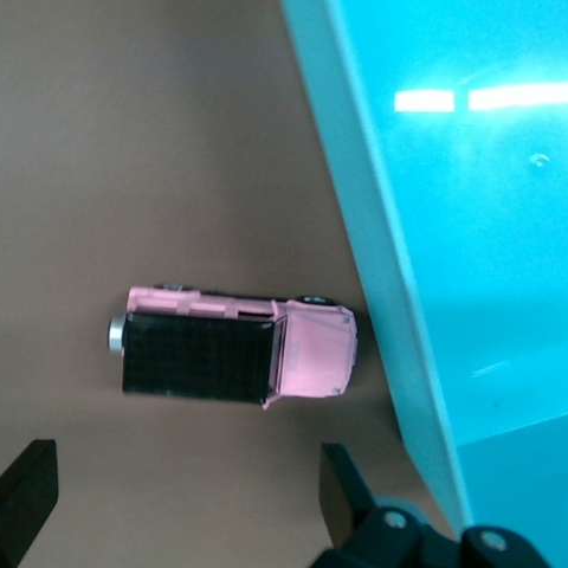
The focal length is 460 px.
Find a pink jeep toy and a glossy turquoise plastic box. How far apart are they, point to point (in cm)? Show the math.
Pink jeep toy: at (187, 342), depth ≈ 22.6 cm
Glossy turquoise plastic box: at (465, 184), depth ≈ 25.3 cm
Offset in the image plane ≈ 17.5 cm
Depth offset = 25.3 − 22.6 = 2.7 cm
Total distance = √(offset in the image plane² + depth offset²) = √(17.5² + 2.7²) = 17.7 cm
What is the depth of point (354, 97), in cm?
18.7
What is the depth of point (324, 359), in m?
0.240
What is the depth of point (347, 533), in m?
0.115
